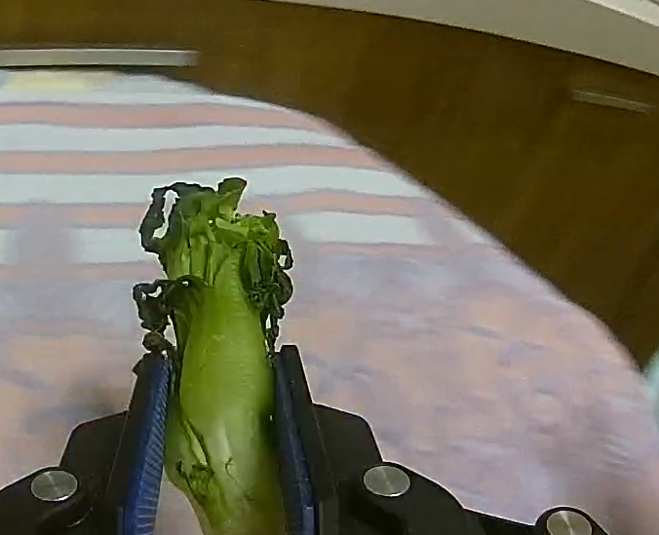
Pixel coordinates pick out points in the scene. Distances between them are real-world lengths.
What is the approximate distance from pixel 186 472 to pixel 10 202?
0.591ft

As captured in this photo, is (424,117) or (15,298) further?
(424,117)

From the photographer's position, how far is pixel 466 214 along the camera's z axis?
595mm

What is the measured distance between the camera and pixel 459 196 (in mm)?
568

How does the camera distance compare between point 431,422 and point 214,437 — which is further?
point 431,422

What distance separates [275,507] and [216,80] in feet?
1.050

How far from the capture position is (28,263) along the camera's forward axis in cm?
21.5

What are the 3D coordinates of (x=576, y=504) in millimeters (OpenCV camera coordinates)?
(106, 99, 223)

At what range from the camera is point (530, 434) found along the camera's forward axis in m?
0.240

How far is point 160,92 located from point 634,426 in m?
0.310

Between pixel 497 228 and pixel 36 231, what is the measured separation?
0.512 meters

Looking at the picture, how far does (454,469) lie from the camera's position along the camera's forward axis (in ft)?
0.705

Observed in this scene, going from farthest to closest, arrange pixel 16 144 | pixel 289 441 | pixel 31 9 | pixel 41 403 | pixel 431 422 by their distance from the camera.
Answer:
1. pixel 31 9
2. pixel 16 144
3. pixel 431 422
4. pixel 41 403
5. pixel 289 441

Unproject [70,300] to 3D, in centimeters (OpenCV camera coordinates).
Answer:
(-9.7, 1.4, 21.1)

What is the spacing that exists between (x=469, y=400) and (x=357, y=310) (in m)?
0.061

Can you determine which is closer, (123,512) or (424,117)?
(123,512)

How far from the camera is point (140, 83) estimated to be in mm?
319

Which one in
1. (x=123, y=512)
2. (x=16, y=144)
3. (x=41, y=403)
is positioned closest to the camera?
(x=123, y=512)

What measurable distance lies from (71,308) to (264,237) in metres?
0.113

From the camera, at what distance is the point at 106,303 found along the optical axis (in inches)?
8.52

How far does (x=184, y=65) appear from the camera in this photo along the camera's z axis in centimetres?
34.3

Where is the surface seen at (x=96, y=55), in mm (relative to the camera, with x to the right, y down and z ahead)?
(-133, -124, 314)

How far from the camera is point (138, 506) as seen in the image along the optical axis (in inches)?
3.05
